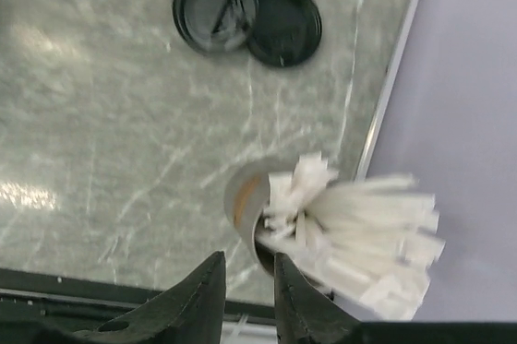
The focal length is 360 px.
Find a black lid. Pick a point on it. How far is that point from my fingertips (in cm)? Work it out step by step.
Where the fingertips would meet: pixel (249, 258), depth ~ 14.9 cm
Black lid: pixel (215, 22), depth ~ 38.2 cm
Ahead = object depth - fingertip depth = 38.2 - 14.9 = 23.3 cm
Right of the fingertips ~ -4.5 cm
Down from the fingertips ~ -22.1 cm
Total distance = sqrt(ahead**2 + right**2 + down**2) = sqrt(23.3**2 + (-4.5)**2 + (-22.1)**2) = 32.4 cm
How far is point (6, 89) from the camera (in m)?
0.363
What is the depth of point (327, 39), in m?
0.430
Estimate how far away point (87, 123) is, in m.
0.388
